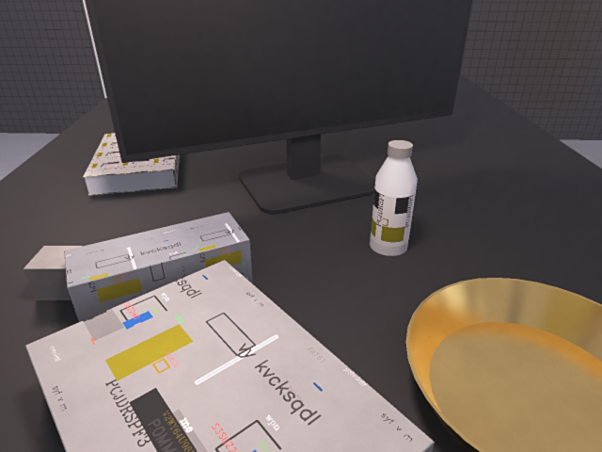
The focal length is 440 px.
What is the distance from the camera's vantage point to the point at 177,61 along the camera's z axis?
2.024ft

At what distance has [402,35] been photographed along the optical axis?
0.729m

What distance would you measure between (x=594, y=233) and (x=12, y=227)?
0.876 m

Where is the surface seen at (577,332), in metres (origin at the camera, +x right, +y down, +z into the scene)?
(0.289, 0.112, 0.464)

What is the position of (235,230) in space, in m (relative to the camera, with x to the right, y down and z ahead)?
(-0.079, 0.005, 0.536)

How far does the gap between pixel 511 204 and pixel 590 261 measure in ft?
0.541

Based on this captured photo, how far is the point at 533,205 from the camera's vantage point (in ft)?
2.396

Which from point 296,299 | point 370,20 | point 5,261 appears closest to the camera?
point 296,299

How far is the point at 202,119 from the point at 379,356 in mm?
430

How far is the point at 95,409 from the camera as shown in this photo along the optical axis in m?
0.338

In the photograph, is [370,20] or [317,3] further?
[370,20]

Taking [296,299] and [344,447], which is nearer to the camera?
[344,447]

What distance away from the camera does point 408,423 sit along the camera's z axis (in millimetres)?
327

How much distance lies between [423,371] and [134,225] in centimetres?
47.4

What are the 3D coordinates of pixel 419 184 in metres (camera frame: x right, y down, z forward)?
(0.215, -0.076, 0.801)

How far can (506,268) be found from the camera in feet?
1.913

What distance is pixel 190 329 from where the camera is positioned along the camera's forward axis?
0.410 m

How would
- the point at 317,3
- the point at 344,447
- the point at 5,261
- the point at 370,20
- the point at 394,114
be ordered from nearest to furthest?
1. the point at 344,447
2. the point at 5,261
3. the point at 317,3
4. the point at 370,20
5. the point at 394,114

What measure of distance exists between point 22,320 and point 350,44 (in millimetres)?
592

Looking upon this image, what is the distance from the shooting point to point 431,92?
806 mm

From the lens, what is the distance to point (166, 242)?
51.3 centimetres

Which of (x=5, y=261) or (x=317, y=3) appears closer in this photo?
(x=5, y=261)

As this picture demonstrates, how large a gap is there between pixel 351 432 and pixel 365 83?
58.1cm
